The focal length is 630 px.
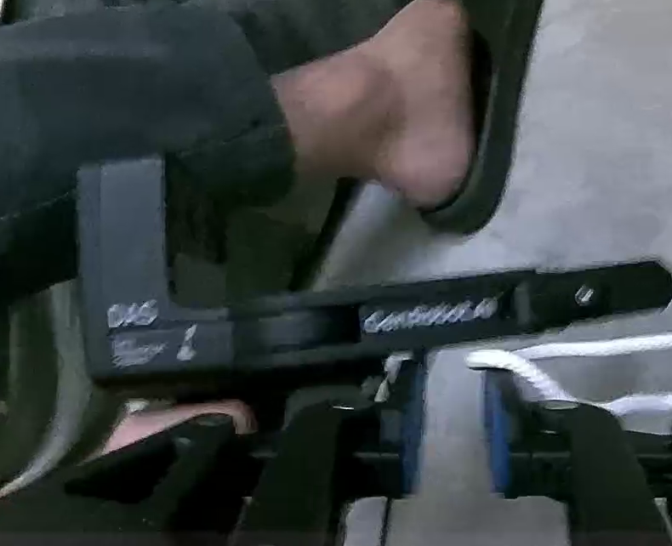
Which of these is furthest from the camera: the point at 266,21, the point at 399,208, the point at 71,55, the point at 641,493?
the point at 399,208

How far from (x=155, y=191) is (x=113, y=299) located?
0.113ft

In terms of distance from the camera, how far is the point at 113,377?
178 millimetres

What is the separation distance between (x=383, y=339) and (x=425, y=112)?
0.271 m

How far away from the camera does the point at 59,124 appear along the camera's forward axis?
28.9 centimetres

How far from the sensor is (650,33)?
0.338 meters

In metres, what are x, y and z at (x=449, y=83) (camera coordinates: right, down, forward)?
(0.075, -0.129, 0.411)

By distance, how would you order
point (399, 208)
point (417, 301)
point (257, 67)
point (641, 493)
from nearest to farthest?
point (641, 493), point (417, 301), point (257, 67), point (399, 208)

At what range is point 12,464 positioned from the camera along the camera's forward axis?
626mm

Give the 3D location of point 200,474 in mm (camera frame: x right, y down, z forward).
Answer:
(-18, 26, 77)

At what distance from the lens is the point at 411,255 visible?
20.25 inches

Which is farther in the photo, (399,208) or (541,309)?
(399,208)

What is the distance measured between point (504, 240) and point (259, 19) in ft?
0.780

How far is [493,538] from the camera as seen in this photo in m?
0.368

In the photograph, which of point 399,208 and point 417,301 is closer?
point 417,301

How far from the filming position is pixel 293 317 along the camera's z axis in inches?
6.89

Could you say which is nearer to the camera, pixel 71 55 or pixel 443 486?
pixel 71 55

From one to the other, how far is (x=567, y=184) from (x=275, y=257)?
31.1 centimetres

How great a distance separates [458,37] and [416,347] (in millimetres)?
313

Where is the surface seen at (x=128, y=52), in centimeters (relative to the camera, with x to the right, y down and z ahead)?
(-11.3, -11.3, 30.7)

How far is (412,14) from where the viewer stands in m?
0.419

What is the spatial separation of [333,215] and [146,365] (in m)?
0.488

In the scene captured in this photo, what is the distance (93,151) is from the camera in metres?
0.297
